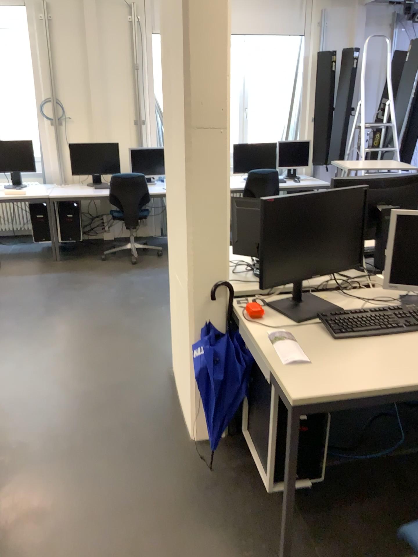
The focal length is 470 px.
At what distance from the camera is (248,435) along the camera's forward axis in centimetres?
207

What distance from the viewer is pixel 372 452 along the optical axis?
7.25 ft

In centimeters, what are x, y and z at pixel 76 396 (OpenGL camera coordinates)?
(-76, -71, -267)

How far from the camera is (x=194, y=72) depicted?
1.79 metres

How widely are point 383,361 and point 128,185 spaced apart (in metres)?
3.86

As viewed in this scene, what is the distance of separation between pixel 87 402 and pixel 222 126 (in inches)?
66.2

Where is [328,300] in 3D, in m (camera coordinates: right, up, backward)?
(0.53, -0.12, -2.06)

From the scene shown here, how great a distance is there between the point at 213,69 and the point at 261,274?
0.82 metres

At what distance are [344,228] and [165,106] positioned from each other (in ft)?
2.97

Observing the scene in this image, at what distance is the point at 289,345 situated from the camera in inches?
66.7

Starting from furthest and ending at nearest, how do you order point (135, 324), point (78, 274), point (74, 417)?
point (78, 274) → point (135, 324) → point (74, 417)

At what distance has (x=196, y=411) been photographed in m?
2.38

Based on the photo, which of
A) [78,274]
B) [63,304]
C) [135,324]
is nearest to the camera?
[135,324]

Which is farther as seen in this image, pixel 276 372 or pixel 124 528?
pixel 124 528

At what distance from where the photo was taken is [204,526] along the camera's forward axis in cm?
183

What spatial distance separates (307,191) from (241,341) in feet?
2.29

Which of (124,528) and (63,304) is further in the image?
(63,304)

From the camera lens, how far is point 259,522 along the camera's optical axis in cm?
185

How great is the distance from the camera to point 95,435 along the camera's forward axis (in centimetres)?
235

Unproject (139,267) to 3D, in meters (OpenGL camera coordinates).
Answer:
(-0.71, 0.05, -4.80)

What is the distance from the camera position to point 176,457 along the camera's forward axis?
7.22 ft

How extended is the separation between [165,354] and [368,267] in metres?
1.46

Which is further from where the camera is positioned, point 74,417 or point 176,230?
point 74,417
